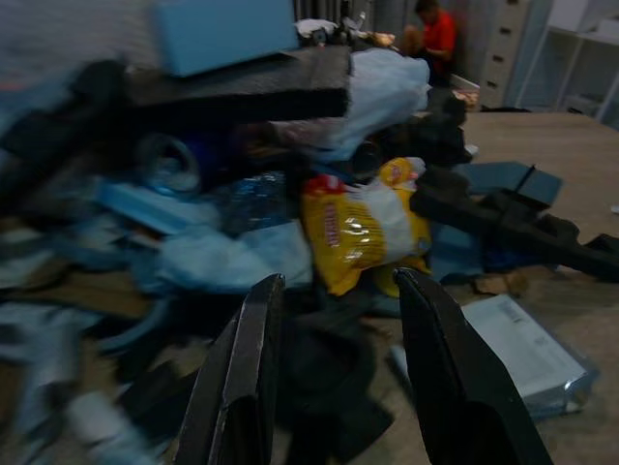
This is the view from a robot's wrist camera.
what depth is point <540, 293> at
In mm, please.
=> 296 millimetres.
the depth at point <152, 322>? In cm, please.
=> 25.1 centimetres.
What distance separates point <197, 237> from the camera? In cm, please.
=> 25.7 centimetres.
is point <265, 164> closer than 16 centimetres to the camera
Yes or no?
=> No.
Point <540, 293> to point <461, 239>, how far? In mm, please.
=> 73 millimetres.
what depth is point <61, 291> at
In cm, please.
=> 25.9 centimetres.
